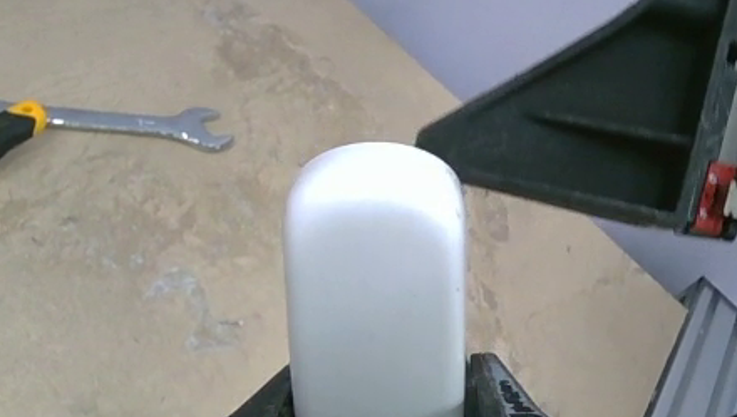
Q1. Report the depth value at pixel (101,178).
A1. approx. 43.6 centimetres

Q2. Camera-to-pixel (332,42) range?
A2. approx. 63.1 centimetres

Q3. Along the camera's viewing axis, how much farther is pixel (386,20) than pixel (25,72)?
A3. approx. 23.6 centimetres

